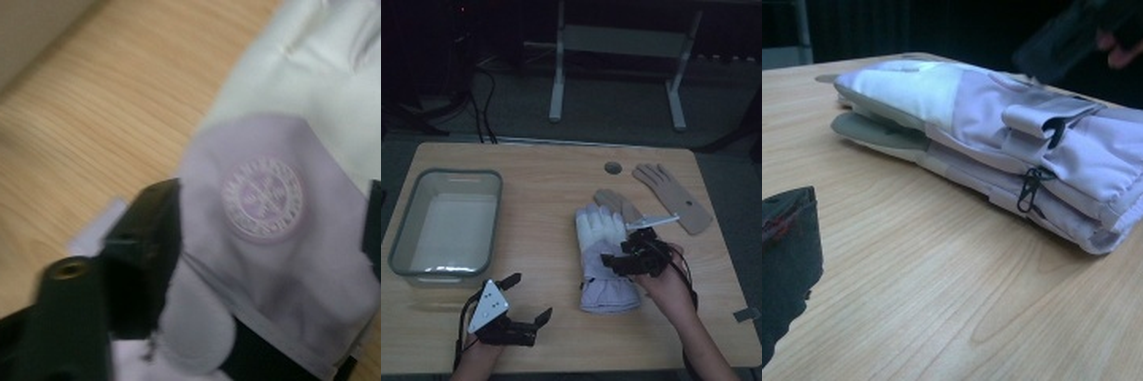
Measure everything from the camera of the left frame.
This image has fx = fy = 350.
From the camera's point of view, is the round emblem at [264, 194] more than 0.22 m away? No.
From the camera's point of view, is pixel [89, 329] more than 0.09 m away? No.
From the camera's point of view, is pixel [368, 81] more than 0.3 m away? No.
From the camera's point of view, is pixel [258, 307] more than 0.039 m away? Yes.
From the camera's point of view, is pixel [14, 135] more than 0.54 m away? No.
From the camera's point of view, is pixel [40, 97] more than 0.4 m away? No.
